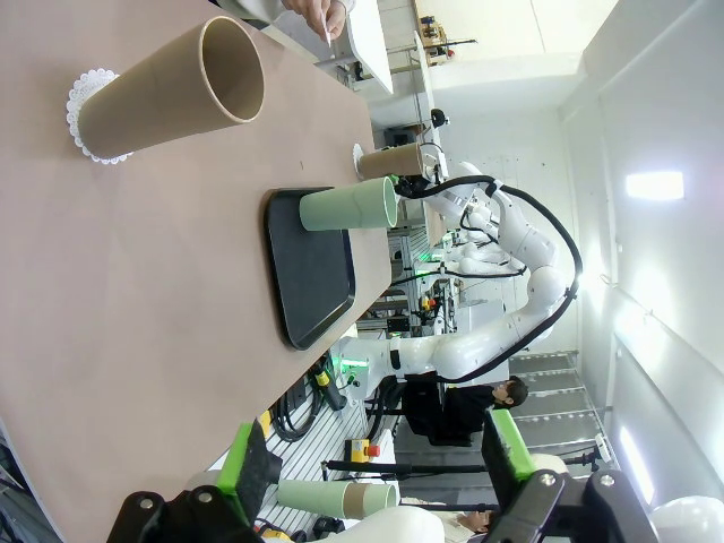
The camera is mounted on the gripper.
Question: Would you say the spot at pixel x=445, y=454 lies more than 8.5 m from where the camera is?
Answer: No.

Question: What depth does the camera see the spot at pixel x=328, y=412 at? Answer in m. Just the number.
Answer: 1.10

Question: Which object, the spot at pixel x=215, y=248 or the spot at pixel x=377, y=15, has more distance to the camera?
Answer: spot at pixel x=377, y=15

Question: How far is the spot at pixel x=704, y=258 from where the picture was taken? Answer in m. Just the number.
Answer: 1.97

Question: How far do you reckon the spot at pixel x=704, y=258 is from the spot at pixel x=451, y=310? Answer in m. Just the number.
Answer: 2.00

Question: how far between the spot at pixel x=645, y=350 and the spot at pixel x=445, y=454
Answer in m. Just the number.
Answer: 2.32

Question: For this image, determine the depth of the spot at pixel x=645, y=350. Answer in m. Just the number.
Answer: 3.01

